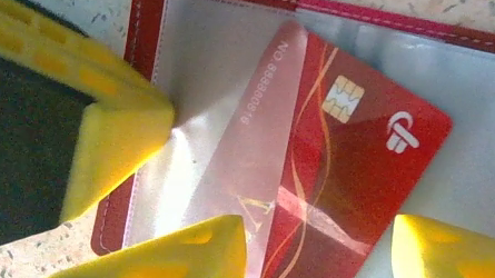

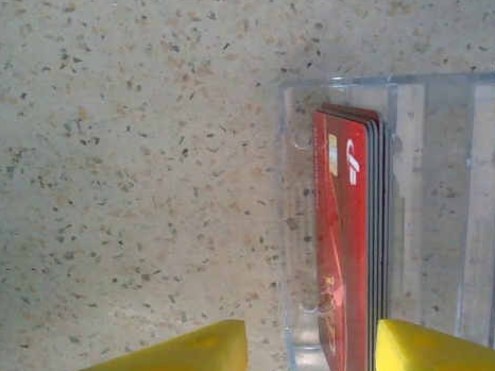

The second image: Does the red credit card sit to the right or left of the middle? right
